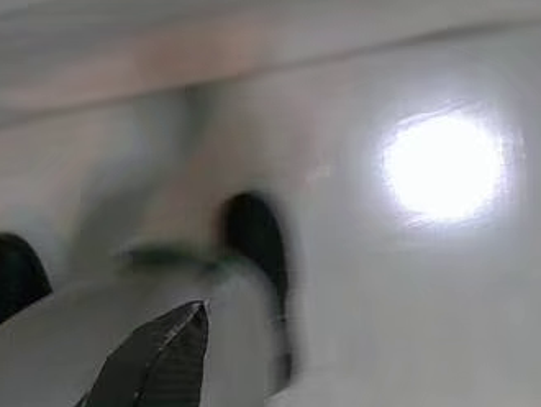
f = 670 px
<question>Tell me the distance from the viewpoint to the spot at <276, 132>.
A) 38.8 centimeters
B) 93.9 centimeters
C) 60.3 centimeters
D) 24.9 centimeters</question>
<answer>C</answer>
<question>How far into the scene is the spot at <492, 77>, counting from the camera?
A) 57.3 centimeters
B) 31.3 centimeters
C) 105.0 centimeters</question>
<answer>A</answer>
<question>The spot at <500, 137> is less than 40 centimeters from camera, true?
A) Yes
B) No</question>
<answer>B</answer>
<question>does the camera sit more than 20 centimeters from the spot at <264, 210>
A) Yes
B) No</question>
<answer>A</answer>
